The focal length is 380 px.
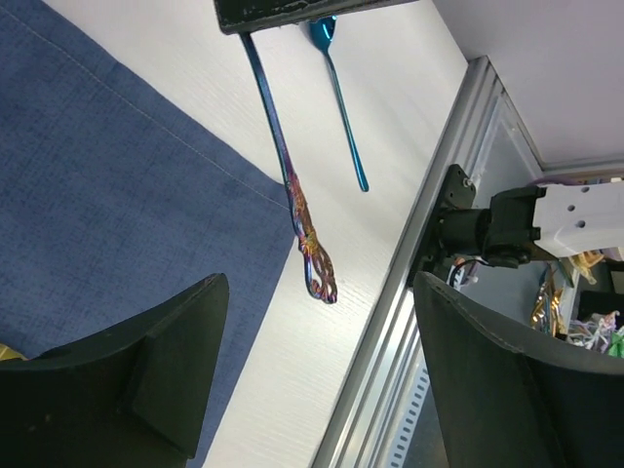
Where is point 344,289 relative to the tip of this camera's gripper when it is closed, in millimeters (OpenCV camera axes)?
(30, 41, 272)

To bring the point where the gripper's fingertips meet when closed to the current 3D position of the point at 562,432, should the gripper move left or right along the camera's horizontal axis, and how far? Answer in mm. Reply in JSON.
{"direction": "right", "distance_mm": 38}

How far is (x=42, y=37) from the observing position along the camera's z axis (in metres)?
0.24

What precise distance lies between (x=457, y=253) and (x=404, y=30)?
299 millimetres

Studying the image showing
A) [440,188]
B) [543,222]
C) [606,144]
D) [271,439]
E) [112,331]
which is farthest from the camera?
[606,144]

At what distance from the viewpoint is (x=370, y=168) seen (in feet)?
1.47

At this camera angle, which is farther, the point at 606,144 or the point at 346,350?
the point at 606,144

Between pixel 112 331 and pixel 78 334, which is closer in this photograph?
pixel 112 331

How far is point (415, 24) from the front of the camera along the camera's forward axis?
50.6cm

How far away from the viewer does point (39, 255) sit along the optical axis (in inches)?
9.44

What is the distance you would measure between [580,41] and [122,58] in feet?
1.98

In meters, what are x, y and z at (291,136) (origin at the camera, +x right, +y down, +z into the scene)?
(-0.025, -0.096, 0.372)

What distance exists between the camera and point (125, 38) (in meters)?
0.27

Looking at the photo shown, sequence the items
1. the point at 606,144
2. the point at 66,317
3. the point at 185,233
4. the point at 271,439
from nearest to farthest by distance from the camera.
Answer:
the point at 66,317, the point at 185,233, the point at 271,439, the point at 606,144

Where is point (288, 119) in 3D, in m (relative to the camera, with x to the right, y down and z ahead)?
(-0.028, -0.112, 0.369)

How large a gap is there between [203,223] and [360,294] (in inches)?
8.10

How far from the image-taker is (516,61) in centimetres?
60.7

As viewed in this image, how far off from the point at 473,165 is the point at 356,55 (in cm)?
27.4

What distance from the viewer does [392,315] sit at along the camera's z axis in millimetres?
471

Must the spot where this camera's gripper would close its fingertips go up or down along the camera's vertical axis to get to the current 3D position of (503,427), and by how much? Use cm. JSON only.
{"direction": "down", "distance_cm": 2.0}

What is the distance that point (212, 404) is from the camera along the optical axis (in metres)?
0.32

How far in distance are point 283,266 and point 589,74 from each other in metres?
0.57

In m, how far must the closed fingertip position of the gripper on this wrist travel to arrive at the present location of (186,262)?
0.18

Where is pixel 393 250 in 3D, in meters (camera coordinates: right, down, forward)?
(0.096, 0.019, 0.477)

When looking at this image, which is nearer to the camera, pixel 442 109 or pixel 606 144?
pixel 442 109

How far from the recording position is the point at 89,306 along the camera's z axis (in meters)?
0.26

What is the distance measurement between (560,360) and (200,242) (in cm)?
28.0
